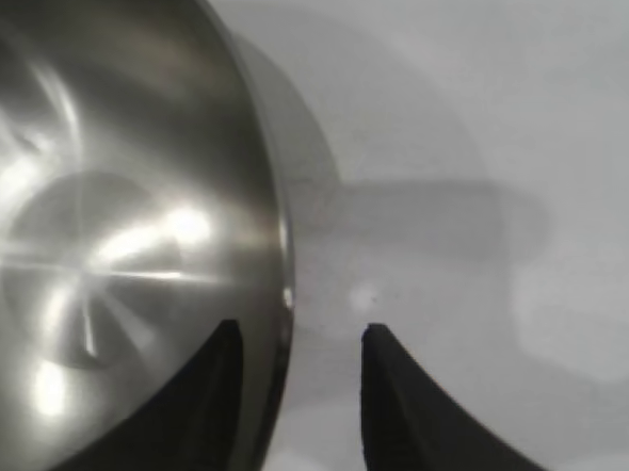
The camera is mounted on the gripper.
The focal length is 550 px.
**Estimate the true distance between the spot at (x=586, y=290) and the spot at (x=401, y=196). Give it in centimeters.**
7.1 centimeters.

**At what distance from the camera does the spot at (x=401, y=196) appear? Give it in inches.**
8.2 inches.

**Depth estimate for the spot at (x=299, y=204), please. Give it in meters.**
0.216 meters.

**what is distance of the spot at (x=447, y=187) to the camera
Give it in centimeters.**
20.4 centimeters.

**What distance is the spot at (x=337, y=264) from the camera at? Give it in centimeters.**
21.0 centimeters.

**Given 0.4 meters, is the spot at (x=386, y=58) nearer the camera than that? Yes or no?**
Yes.

